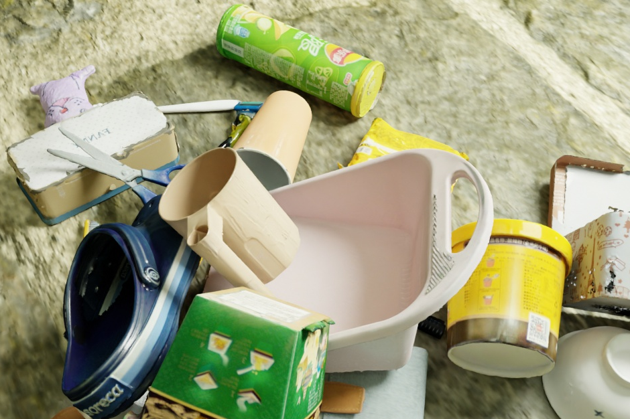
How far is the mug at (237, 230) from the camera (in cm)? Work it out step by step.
Edges: (182, 168), (282, 272)
True span ≈ 12.5 cm
Span in the image = √((282 − 182)² + (272 − 168)²) = 144 px
Focal length ≈ 610 px
Distance = focal length × true span ÷ span in the image = 610 × 12.5 ÷ 144 = 53.0 cm
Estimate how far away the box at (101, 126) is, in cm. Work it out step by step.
Edges: (23, 190), (167, 118)
True span ≈ 17.8 cm
Span in the image = √((167 − 23)² + (190 − 118)²) = 161 px
Distance = focal length × true span ÷ span in the image = 610 × 17.8 ÷ 161 = 67.4 cm
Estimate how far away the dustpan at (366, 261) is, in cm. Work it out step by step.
Edges: (270, 193), (491, 193)
True span ≈ 19.7 cm
Span in the image = 491 − 270 = 221 px
Distance = focal length × true span ÷ span in the image = 610 × 19.7 ÷ 221 = 54.4 cm
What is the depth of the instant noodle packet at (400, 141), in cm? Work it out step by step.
Edges: (347, 165), (469, 158)
True span ≈ 13.8 cm
Span in the image = √((469 − 347)² + (165 − 158)²) = 122 px
Distance = focal length × true span ÷ span in the image = 610 × 13.8 ÷ 122 = 69.0 cm
